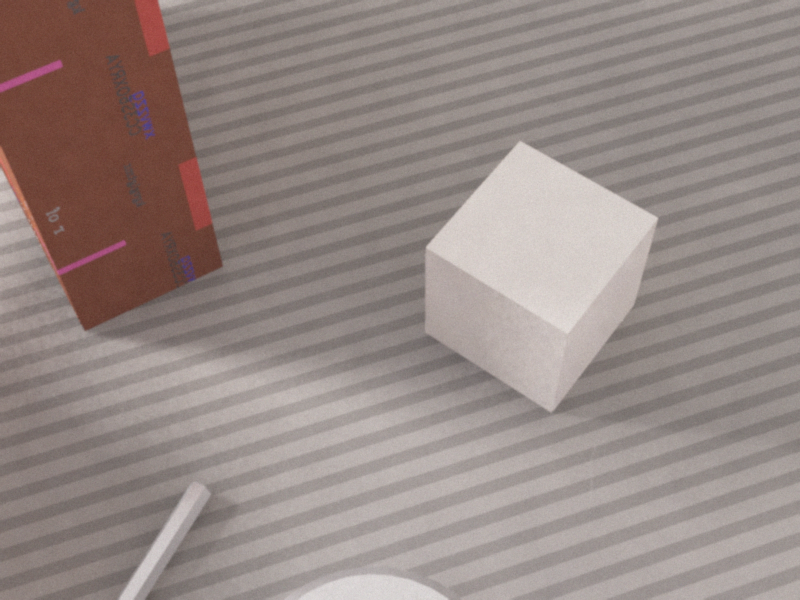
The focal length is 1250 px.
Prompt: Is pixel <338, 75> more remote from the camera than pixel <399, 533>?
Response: yep

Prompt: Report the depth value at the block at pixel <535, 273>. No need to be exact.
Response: approx. 42 centimetres

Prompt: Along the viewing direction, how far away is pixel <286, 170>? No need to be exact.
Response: approx. 52 centimetres

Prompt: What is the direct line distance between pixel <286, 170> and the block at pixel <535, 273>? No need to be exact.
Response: approx. 14 centimetres

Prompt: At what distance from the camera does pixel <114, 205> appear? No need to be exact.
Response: approx. 43 centimetres

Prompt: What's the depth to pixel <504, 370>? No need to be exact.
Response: approx. 46 centimetres

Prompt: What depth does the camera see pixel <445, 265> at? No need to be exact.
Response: approx. 43 centimetres

